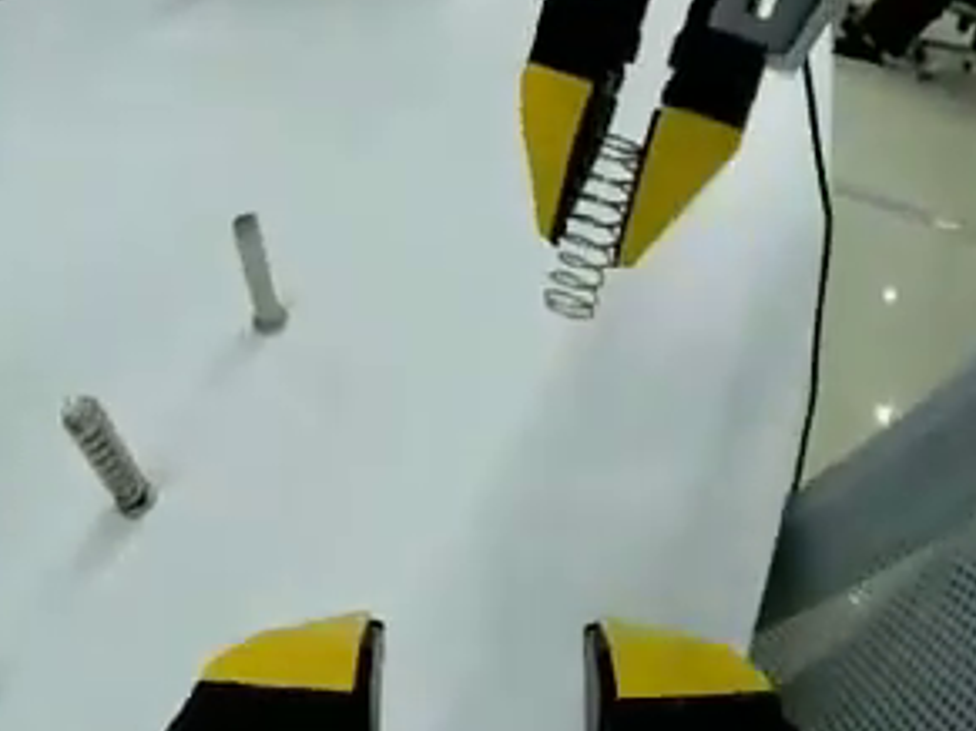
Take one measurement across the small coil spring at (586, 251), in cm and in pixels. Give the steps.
Actual span ≈ 5.3 cm
Opposite edges: (565, 318), (624, 139)
Span in the image = √((624 - 565)² + (318 - 139)²) = 188 px
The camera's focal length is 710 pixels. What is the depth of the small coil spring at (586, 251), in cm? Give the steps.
Depth = focal length · actual span / span in the image = 710 · 5.3 / 188 = 20.0 cm
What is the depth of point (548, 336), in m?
0.32
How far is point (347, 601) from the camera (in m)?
0.22
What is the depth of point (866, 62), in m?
2.84
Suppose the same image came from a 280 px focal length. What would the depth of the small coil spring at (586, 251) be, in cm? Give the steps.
Depth = focal length · actual span / span in the image = 280 · 5.3 / 188 = 7.9 cm
